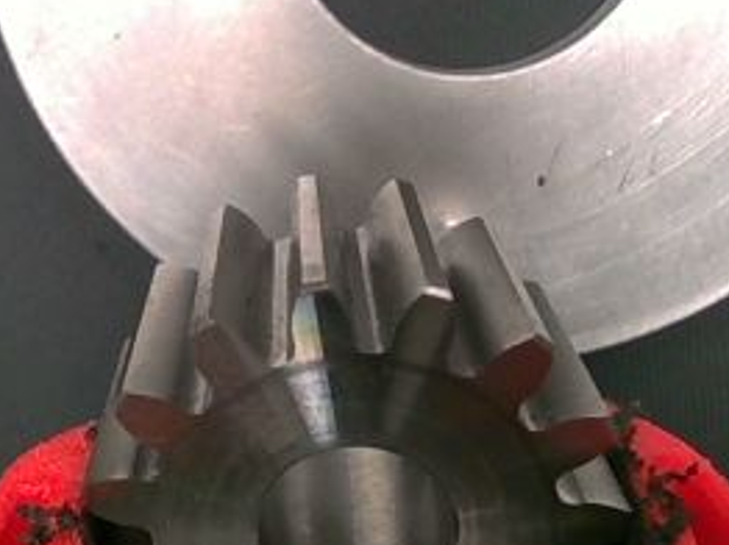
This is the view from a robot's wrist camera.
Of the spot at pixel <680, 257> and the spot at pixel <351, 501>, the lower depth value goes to the spot at pixel <351, 501>.
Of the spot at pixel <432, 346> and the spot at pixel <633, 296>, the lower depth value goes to the spot at pixel <432, 346>.
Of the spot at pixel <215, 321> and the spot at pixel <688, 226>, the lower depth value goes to the spot at pixel <215, 321>.
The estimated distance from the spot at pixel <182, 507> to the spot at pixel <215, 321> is 15 mm.
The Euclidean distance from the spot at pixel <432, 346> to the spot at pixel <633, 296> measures 85 mm.
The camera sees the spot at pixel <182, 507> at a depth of 82 mm.
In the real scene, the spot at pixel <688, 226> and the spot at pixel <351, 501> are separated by 89 mm, point to point.
